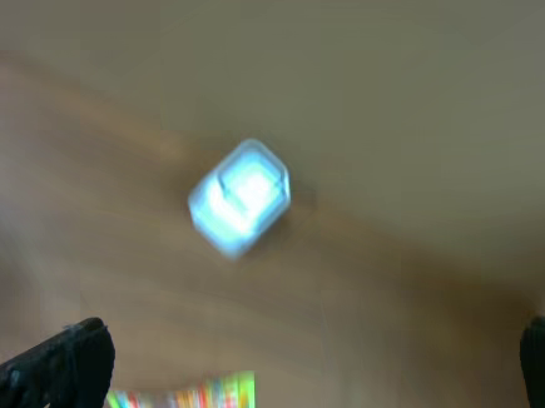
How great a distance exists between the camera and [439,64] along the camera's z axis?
0.471 m

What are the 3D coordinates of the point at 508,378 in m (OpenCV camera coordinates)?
(0.478, 0.357, 0.776)

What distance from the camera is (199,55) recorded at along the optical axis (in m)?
0.530

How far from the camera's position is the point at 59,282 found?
505mm

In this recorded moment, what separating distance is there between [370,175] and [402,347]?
30.6 cm

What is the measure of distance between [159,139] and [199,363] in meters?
0.345

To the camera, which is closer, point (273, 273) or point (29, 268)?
point (29, 268)

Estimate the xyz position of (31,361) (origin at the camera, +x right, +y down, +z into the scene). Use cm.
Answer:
(-4.2, 2.8, 7.8)

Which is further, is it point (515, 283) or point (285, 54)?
point (515, 283)

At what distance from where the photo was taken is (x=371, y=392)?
24.37 inches

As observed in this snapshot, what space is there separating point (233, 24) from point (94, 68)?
219mm

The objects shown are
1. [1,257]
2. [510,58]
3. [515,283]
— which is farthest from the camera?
[515,283]

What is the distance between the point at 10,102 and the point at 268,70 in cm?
35.2

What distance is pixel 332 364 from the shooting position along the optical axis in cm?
61.2

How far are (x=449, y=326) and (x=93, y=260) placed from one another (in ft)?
2.097

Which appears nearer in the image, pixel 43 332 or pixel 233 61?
pixel 43 332

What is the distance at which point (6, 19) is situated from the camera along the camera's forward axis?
21.35 inches

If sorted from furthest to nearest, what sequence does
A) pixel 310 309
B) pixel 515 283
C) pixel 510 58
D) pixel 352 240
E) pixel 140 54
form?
pixel 515 283 → pixel 352 240 → pixel 310 309 → pixel 140 54 → pixel 510 58

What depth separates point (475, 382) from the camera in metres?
0.728

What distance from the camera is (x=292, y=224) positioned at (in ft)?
2.330

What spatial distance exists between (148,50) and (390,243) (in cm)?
55.2

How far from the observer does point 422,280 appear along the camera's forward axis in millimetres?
795

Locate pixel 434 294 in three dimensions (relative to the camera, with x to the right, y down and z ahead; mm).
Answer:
(326, 184, 791)
